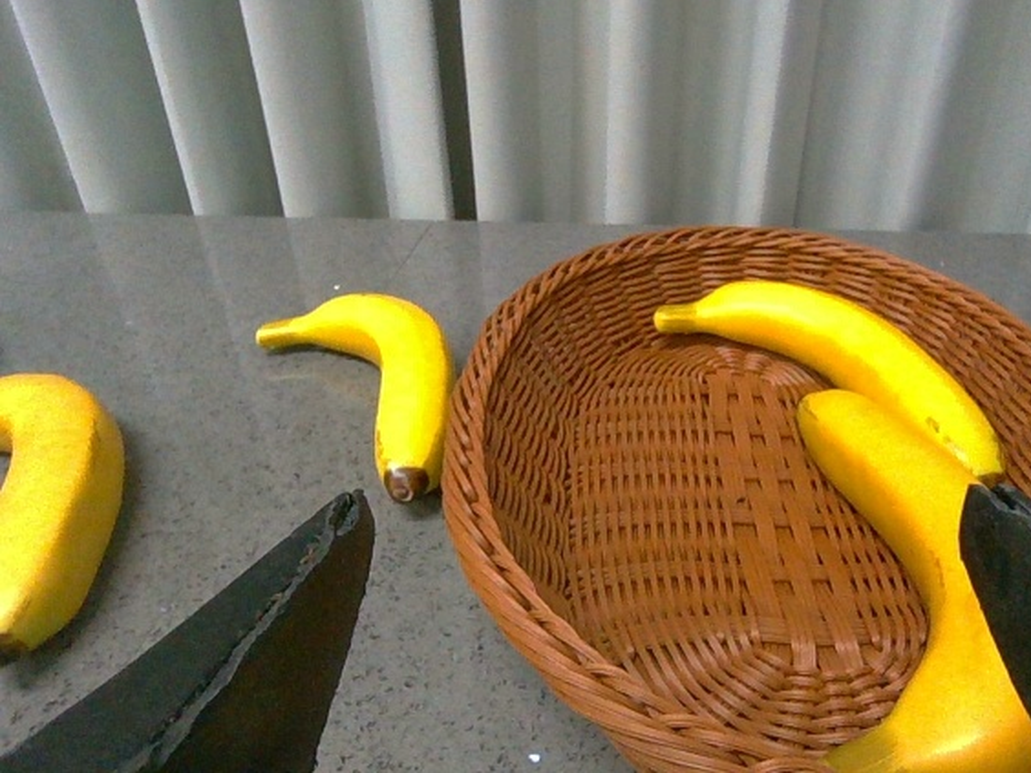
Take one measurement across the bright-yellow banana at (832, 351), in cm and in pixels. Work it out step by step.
Physical size: about 15.8 cm
Edge pixels: (709, 294), (989, 424)
Size in pixels = sqrt((989 - 709)^2 + (424 - 294)^2) = 309 px
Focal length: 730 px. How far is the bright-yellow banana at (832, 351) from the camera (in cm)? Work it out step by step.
Distance from the camera = focal length * physical size / size in pixels = 730 * 15.8 / 309 = 37.3 cm
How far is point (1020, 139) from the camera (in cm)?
61.8
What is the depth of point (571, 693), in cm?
17.7
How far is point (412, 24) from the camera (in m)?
0.57
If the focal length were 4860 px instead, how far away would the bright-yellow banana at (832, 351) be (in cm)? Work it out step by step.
Distance from the camera = focal length * physical size / size in pixels = 4860 * 15.8 / 309 = 248.5 cm
